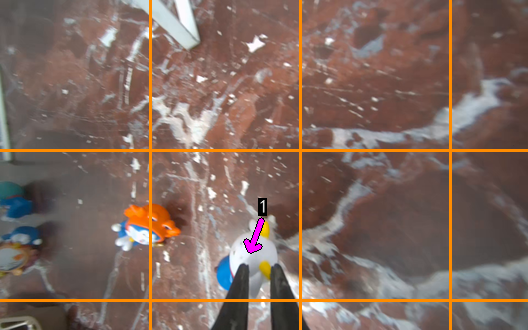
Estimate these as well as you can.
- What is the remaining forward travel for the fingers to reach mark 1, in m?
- 0.013 meters
